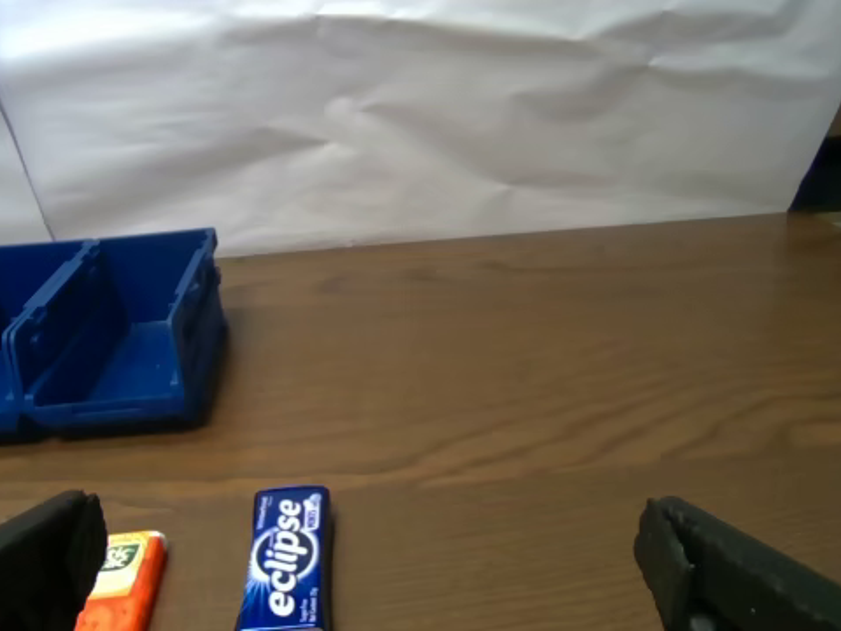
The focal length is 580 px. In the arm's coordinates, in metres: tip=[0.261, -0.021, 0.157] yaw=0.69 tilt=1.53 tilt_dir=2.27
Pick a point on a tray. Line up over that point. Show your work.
Tray: at (28, 342)
Where the gripper would land: below the picture
Gap right in the picture ≈ -0.226 m
Gap up in the picture ≈ 0.220 m
Picture right, in the arm's axes = (cos(yaw), sin(yaw)) = (cos(0.69), sin(0.69)) = (0.771, 0.637)
Picture up, in the arm's axes = (-sin(yaw), cos(yaw)) = (-0.637, 0.771)
Move = gap right × picture right + gap up × picture up = -0.226 × (0.771, 0.637) + 0.220 × (-0.637, 0.771) = (-0.314, 0.026) m
Goal = tip + move = (0.261, -0.021) + (-0.314, 0.026) = (-0.053, 0.005) m
Length of the move = √((-0.314)² + 0.026²) = 0.315 m
Lined up to begin with (within 0.02 m)? 0.315 ≥ 0.02, so no
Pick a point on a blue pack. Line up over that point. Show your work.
Blue pack: at (286, 560)
Where the gripper would land: below the picture
Gap right in the picture ≈ -0.051 m
Gap up in the picture ≈ 0.091 m
Picture right, in the arm's axes = (cos(yaw), sin(yaw)) = (cos(0.69), sin(0.69)) = (0.771, 0.637)
Picture up, in the arm's axes = (-sin(yaw), cos(yaw)) = (-0.637, 0.771)
Move = gap right × picture right + gap up × picture up = -0.051 × (0.771, 0.637) + 0.091 × (-0.637, 0.771) = (-0.097, 0.038) m
Goal = tip + move = (0.261, -0.021) + (-0.097, 0.038) = (0.164, 0.017) m
Length of the move = √((-0.097)² + 0.038²) = 0.104 m
Lined up to begin with (within 0.02 m)? 0.104 ≥ 0.02, so no
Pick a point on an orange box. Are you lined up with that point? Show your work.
Orange box: at (121, 570)
Where the gripper would land: below the picture
Gap right in the picture ≈ -0.130 m
Gap up in the picture ≈ 0.094 m
Picture right, in the arm's axes = (cos(yaw), sin(yaw)) = (cos(0.69), sin(0.69)) = (0.771, 0.637)
Picture up, in the arm's axes = (-sin(yaw), cos(yaw)) = (-0.637, 0.771)
Move = gap right × picture right + gap up × picture up = -0.130 × (0.771, 0.637) + 0.094 × (-0.637, 0.771) = (-0.160, -0.010) m
Goal = tip + move = (0.261, -0.021) + (-0.160, -0.010) = (0.101, -0.031) m
Length of the move = √((-0.160)² + (-0.010)²) = 0.160 m
Lined up (within 0.02 m)? 0.160 ≥ 0.02, so no
